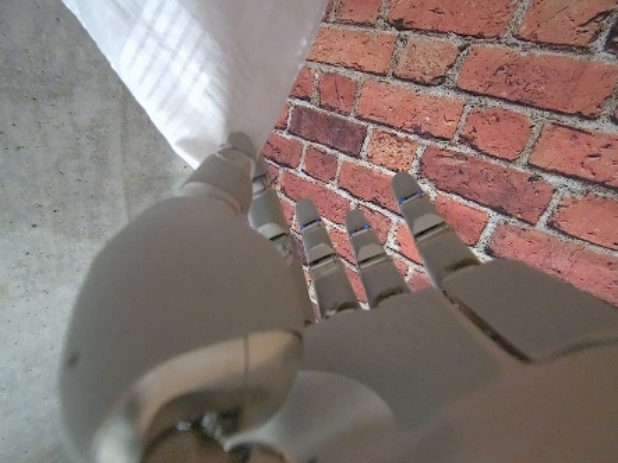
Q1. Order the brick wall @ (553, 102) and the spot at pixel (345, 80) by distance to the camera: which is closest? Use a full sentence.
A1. Of the brick wall @ (553, 102) and the spot at pixel (345, 80), the camera is closer to the brick wall @ (553, 102).

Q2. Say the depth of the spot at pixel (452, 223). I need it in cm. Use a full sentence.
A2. The spot at pixel (452, 223) has a depth from the camera of 53.3 centimetres.

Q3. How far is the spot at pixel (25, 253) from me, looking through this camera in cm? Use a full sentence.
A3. The camera is separated from the spot at pixel (25, 253) by 73.8 centimetres.

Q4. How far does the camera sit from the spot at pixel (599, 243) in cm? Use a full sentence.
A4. The picture puts the spot at pixel (599, 243) at a depth of 43.1 centimetres.

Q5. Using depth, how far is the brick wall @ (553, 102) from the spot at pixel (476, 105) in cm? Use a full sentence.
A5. The real-world distance between the brick wall @ (553, 102) and the spot at pixel (476, 105) is approximately 9.0 centimetres.

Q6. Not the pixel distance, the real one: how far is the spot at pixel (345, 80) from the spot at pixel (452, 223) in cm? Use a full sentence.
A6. Taking depth into account, the spot at pixel (345, 80) and the spot at pixel (452, 223) are 30.8 centimetres apart.

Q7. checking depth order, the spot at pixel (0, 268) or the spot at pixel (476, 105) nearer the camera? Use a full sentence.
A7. Of the spot at pixel (0, 268) and the spot at pixel (476, 105), the camera is closer to the spot at pixel (476, 105).

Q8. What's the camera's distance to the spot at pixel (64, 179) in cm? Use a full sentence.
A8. The spot at pixel (64, 179) has a depth from the camera of 75.1 centimetres.

